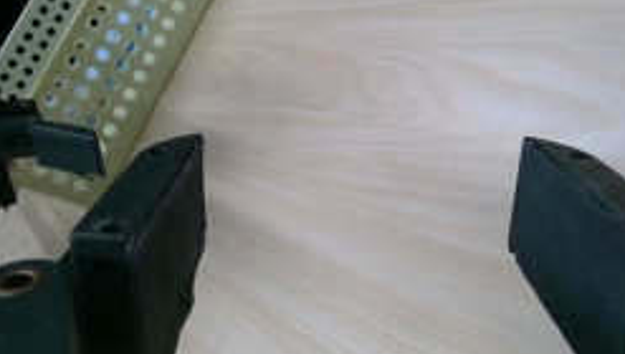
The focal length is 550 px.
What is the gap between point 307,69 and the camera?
0.293 m

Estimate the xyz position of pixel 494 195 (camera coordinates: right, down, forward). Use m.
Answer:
(0.061, 0.006, 0.187)

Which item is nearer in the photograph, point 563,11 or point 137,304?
point 137,304

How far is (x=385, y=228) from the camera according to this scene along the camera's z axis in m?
0.215

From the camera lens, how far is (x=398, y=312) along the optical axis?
7.73 inches

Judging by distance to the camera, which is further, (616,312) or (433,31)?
(433,31)

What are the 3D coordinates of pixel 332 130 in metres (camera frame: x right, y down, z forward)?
(0.009, -0.022, 0.258)

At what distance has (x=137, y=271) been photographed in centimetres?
6.7

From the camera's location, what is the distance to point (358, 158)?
240mm

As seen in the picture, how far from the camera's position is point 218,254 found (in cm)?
28.3

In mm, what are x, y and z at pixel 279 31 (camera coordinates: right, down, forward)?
(-20, -89, 329)

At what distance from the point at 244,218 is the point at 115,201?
0.206 metres

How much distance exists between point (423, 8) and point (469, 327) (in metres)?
0.142

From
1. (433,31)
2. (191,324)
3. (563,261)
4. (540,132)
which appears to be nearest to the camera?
(563,261)

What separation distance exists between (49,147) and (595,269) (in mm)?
256

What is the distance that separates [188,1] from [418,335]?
0.316 m

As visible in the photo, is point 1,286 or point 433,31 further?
point 433,31

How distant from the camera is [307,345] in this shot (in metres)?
0.219

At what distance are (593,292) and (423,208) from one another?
0.422ft

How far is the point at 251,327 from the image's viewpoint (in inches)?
9.65

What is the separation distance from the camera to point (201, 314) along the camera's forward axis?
27.4cm

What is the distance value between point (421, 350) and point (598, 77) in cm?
10.6

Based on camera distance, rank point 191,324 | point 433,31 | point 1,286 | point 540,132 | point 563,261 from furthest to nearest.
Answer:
point 191,324, point 433,31, point 540,132, point 563,261, point 1,286
